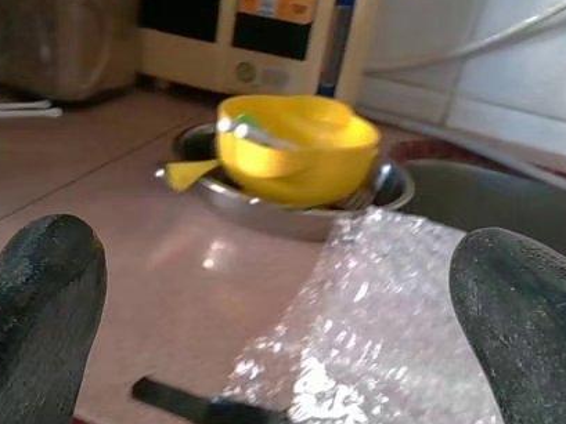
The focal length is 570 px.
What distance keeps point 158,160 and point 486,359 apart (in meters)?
0.361

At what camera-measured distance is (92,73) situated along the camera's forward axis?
48.2 centimetres

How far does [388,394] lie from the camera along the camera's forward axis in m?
0.210

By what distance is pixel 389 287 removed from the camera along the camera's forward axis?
25.2cm

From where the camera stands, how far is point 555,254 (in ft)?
0.295

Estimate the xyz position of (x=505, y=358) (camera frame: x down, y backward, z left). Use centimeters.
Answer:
(2.2, -8.6, -3.4)

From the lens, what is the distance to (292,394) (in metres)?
0.207

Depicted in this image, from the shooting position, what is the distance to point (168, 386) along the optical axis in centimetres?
22.1

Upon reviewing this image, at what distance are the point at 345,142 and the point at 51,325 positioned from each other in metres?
0.355

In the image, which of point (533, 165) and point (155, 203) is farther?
point (533, 165)

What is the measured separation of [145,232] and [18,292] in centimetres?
26.1

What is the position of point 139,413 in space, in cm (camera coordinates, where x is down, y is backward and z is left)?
(7.7, -20.7, 5.5)

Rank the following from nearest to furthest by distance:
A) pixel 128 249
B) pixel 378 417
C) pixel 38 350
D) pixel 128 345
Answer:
pixel 38 350, pixel 378 417, pixel 128 345, pixel 128 249

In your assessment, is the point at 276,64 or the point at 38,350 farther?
the point at 276,64

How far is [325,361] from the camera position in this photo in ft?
0.724

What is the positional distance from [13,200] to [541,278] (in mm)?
323

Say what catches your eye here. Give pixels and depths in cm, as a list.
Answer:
- wrap (424,421): 20.2 cm

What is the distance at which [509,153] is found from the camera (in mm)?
626
